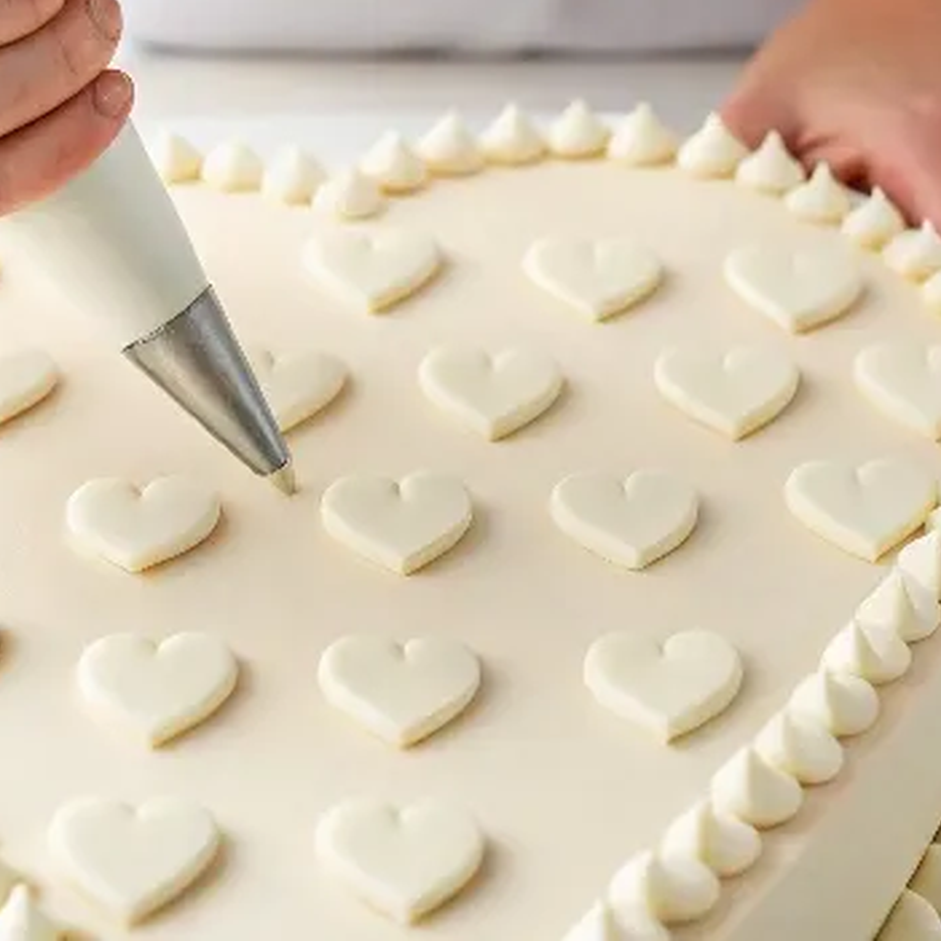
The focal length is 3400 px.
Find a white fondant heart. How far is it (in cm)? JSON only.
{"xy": [135, 851], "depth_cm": 70.4}
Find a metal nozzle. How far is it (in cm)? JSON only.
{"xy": [215, 384], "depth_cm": 77.4}
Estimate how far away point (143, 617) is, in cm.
76.2
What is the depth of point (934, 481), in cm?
80.0
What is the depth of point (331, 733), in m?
0.73
